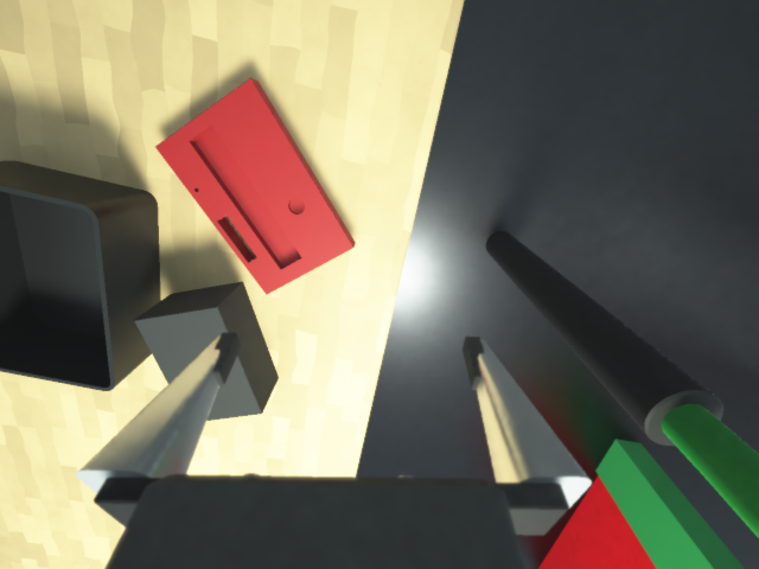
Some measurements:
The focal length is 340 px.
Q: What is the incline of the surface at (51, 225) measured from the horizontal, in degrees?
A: 0
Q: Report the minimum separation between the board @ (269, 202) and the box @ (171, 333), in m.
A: 0.023
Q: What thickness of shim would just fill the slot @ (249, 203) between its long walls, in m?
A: 0.027
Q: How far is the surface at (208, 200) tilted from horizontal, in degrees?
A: 0
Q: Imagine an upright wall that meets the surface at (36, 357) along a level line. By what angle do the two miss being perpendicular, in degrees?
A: 90
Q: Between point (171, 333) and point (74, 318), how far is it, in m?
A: 0.167
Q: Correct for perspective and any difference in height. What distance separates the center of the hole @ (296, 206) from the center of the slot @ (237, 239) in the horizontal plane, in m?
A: 0.071
